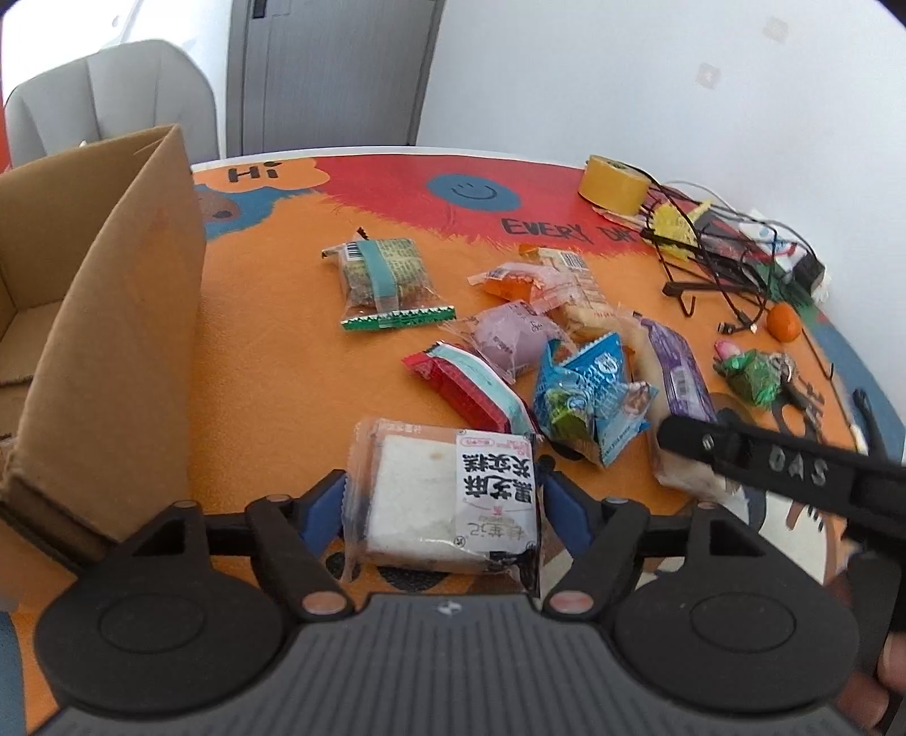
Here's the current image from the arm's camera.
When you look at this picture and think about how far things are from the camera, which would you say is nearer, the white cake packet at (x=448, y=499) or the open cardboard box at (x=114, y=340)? the open cardboard box
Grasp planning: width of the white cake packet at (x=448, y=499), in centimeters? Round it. roughly 6 cm
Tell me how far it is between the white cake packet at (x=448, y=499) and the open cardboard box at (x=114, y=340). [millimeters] roughly 109 mm
